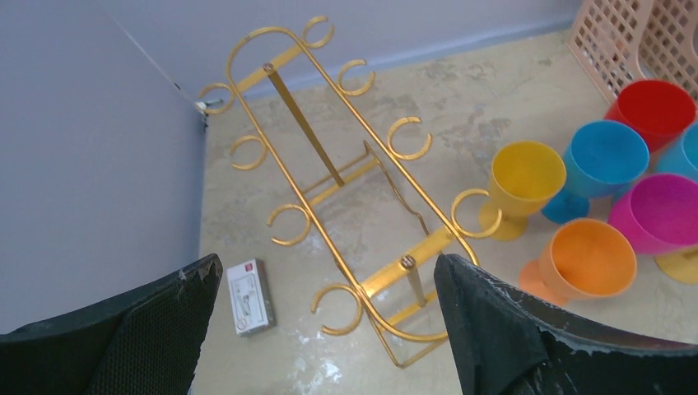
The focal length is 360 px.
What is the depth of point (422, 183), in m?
0.62
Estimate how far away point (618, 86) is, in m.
0.58
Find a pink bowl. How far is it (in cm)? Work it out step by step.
Location: (653, 216)
Endpoints: (652, 175), (652, 254)
Span in pixels = 254 - 175 = 79 px
True span ≈ 8.9 cm
Depth = focal length × true span / span in pixels = 360 × 8.9 / 79 = 40.6 cm
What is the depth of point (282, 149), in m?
0.71
